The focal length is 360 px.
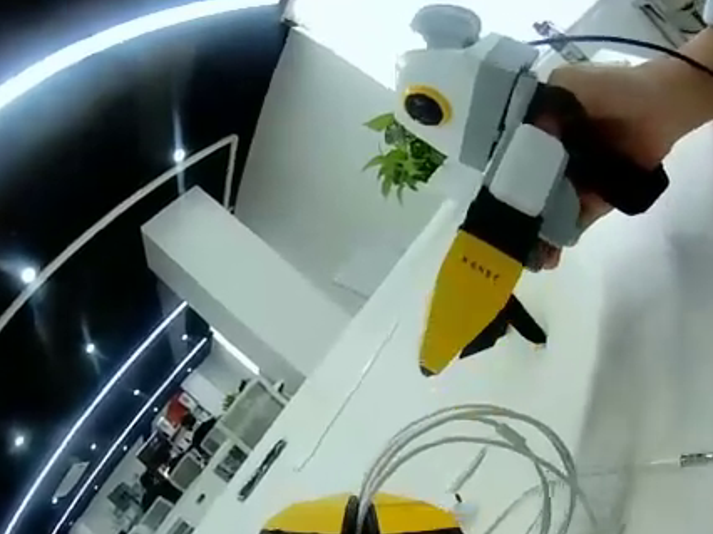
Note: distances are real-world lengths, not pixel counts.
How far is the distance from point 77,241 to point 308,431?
9.195 ft

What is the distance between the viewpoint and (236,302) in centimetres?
264.7

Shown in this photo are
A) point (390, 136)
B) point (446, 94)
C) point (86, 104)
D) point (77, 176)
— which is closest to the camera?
point (446, 94)

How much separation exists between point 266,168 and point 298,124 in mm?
671

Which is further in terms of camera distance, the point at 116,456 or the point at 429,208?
the point at 116,456

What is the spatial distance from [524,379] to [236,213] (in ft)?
13.534

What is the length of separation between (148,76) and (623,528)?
2.755 metres

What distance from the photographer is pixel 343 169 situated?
2.870m

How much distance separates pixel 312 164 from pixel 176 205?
125.2 cm

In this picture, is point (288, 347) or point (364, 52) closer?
point (364, 52)

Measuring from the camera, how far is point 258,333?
2590 mm

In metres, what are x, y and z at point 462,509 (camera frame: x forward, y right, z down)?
(0.155, 0.061, 0.131)

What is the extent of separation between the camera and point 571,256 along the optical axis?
0.280 metres

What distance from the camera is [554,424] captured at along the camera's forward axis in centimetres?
15.7

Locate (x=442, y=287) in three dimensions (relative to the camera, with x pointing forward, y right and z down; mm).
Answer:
(117, 29, 6)

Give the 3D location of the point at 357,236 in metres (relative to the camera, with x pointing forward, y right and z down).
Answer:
(3.220, 0.008, -0.275)

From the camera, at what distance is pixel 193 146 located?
2.757 m

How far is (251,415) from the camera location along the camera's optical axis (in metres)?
1.941

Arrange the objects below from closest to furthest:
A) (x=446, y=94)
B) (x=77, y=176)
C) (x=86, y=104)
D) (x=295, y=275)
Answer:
(x=446, y=94)
(x=86, y=104)
(x=77, y=176)
(x=295, y=275)

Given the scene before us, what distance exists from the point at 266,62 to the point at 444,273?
3185 mm

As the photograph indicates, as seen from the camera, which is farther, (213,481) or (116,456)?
(116,456)

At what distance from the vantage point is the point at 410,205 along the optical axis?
107.29 inches

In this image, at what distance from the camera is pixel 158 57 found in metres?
1.808
